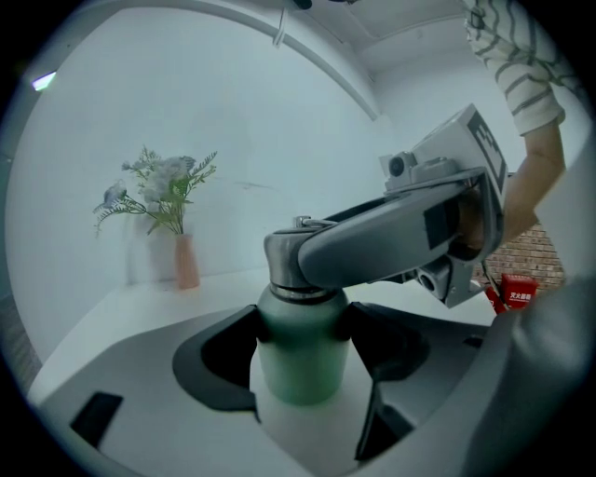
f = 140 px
Question: Work out how far the pale green bottle at (300, 359) is from the camera's viewpoint. Reply in plain English.
Answer: It's about 8.4 cm away.

Question: Work out how far the spot at pixel (380, 243) is from the camera's viewpoint. Reply in plain English.
Answer: It's about 4.8 cm away.

Question: Work out how far the spot at pixel (280, 265) is from the camera's viewpoint. Reply in plain English.
Answer: It's about 8.6 cm away.

Question: Work out how far the spot at pixel (175, 209) is from the camera's viewpoint. Reply in plain English.
Answer: It's about 23.8 cm away.

Question: Work out how far the spot at pixel (386, 124) is from the camera's viewpoint. Reply in plain English.
Answer: It's about 116.9 cm away.

Question: Work out how far the spot at pixel (346, 201) is from the camera's viewpoint. Reply in plain English.
Answer: It's about 80.7 cm away.

Question: how far away is the spot at pixel (215, 226) from the camera in this shot
Reply in plain English.
Answer: Somewhere near 38.2 cm.

